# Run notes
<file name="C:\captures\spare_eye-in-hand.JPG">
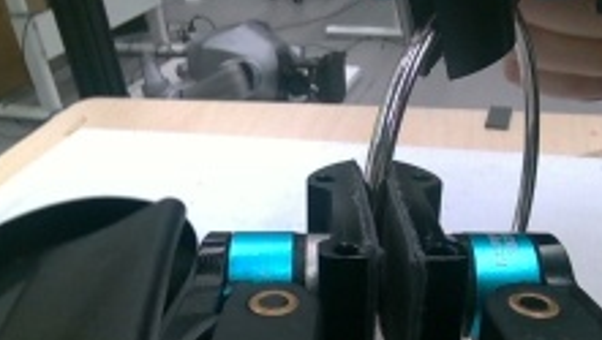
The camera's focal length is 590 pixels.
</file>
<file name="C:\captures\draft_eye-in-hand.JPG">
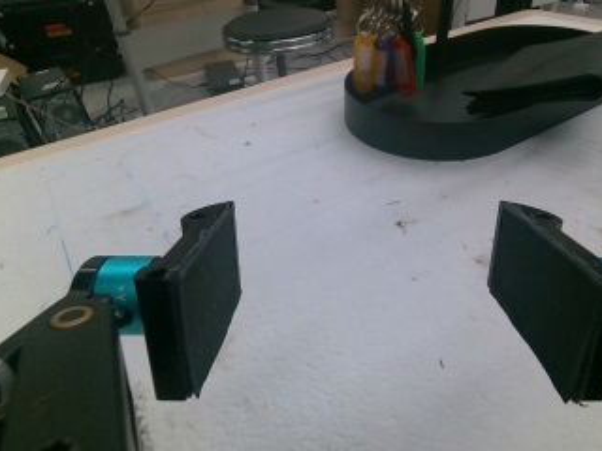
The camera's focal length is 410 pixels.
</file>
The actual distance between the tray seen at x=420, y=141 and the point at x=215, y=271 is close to 8.9 inches.
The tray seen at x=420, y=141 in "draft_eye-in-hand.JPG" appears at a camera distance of 11.0 inches.
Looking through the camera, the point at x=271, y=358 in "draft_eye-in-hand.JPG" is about 7.0 inches away.
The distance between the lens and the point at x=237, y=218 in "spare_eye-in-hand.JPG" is 16.0 inches.
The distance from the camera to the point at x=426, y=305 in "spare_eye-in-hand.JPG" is 3.2 inches.
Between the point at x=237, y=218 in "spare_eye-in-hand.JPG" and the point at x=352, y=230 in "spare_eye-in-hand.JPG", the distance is 12.7 inches.
